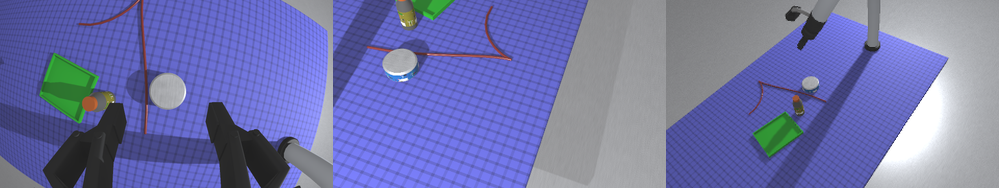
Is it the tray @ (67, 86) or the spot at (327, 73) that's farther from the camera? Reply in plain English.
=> The spot at (327, 73) is further.
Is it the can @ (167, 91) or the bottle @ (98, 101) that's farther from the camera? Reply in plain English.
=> The can is further.
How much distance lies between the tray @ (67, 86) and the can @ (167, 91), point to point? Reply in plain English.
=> Roughly 0.286 m.
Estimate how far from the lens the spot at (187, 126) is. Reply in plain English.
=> About 0.403 m from the camera.
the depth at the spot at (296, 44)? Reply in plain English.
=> 0.385 m from the camera.
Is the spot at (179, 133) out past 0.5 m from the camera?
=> no
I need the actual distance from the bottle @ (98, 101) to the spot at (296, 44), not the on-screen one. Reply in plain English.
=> Straight line: 0.593 m.
